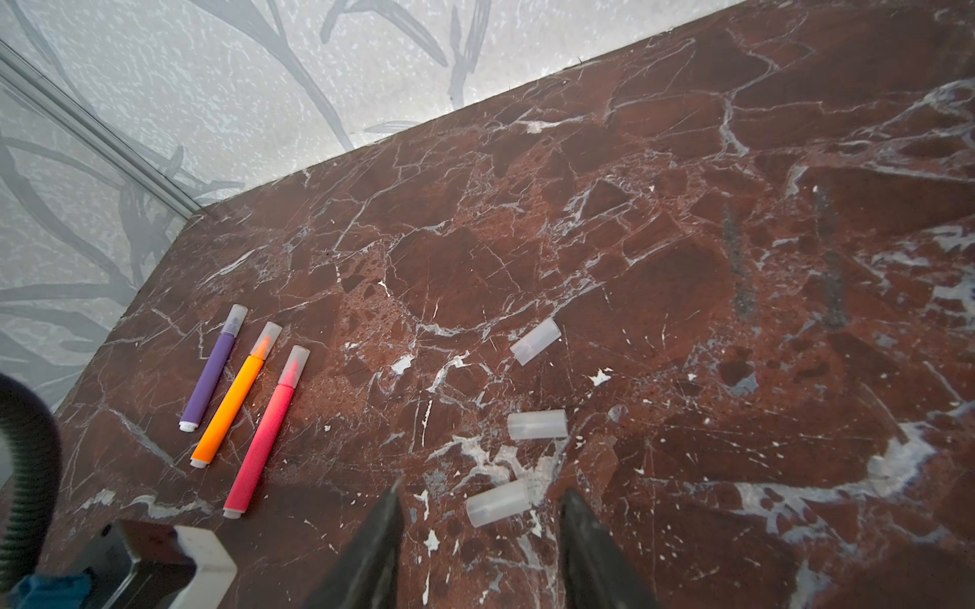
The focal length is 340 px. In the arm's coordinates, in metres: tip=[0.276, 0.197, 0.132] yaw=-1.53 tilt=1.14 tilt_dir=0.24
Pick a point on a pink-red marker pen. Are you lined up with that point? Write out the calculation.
Pink-red marker pen: pixel (238, 500)
Spot straight below the gripper: (565, 541)
Error right in the picture ~ -0.243 m
Error up in the picture ~ 0.027 m
Picture right, in the arm's axes = (cos(yaw), sin(yaw)) = (cos(-1.53), sin(-1.53)) = (0.041, -0.999)
Picture up, in the arm's axes = (-sin(yaw), cos(yaw)) = (0.999, 0.041)
Move = error right * picture right + error up * picture up = -0.243 * (0.041, -0.999) + 0.027 * (0.999, 0.041) = (0.017, 0.244) m
Target = tip + move = (0.276, 0.197) + (0.017, 0.244) = (0.293, 0.441) m
Length of the move = sqrt(0.017**2 + 0.244**2) = 0.245 m
Lined up (within 0.02 m)? 0.245 >= 0.02, so no
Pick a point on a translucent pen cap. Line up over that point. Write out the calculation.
Translucent pen cap: pixel (299, 353)
Spot straight below the gripper: (565, 541)
Error right in the picture ~ -0.228 m
Error up in the picture ~ 0.143 m
Picture right, in the arm's axes = (cos(yaw), sin(yaw)) = (cos(-1.53), sin(-1.53)) = (0.041, -0.999)
Picture up, in the arm's axes = (-sin(yaw), cos(yaw)) = (0.999, 0.041)
Move = error right * picture right + error up * picture up = -0.228 * (0.041, -0.999) + 0.143 * (0.999, 0.041) = (0.134, 0.234) m
Target = tip + move = (0.276, 0.197) + (0.134, 0.234) = (0.410, 0.431) m
Length of the move = sqrt(0.134**2 + 0.234**2) = 0.270 m
Lined up already (within 0.02 m)? 0.270 >= 0.02, so no
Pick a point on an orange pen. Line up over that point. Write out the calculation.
Orange pen: pixel (218, 428)
Spot straight below the gripper: (565, 541)
Error right in the picture ~ -0.299 m
Error up in the picture ~ 0.084 m
Picture right, in the arm's axes = (cos(yaw), sin(yaw)) = (cos(-1.53), sin(-1.53)) = (0.041, -0.999)
Picture up, in the arm's axes = (-sin(yaw), cos(yaw)) = (0.999, 0.041)
Move = error right * picture right + error up * picture up = -0.299 * (0.041, -0.999) + 0.084 * (0.999, 0.041) = (0.072, 0.302) m
Target = tip + move = (0.276, 0.197) + (0.072, 0.302) = (0.348, 0.499) m
Length of the move = sqrt(0.072**2 + 0.302**2) = 0.310 m
Lined up already (within 0.02 m)? 0.310 >= 0.02, so no
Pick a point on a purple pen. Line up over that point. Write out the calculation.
Purple pen: pixel (201, 396)
Spot straight below the gripper: (565, 541)
Error right in the picture ~ -0.346 m
Error up in the picture ~ 0.119 m
Picture right, in the arm's axes = (cos(yaw), sin(yaw)) = (cos(-1.53), sin(-1.53)) = (0.041, -0.999)
Picture up, in the arm's axes = (-sin(yaw), cos(yaw)) = (0.999, 0.041)
Move = error right * picture right + error up * picture up = -0.346 * (0.041, -0.999) + 0.119 * (0.999, 0.041) = (0.105, 0.351) m
Target = tip + move = (0.276, 0.197) + (0.105, 0.351) = (0.381, 0.548) m
Length of the move = sqrt(0.105**2 + 0.351**2) = 0.366 m
Lined up already (within 0.02 m)? 0.366 >= 0.02, so no
